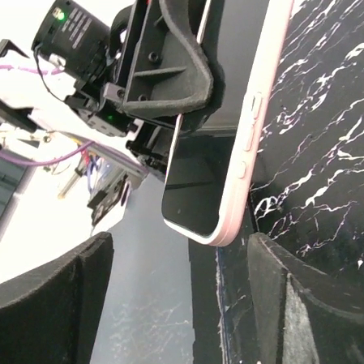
Would you say the phone at (197, 185) is less than 0.09 m from the gripper's fingertips?
A) Yes
B) No
-> A
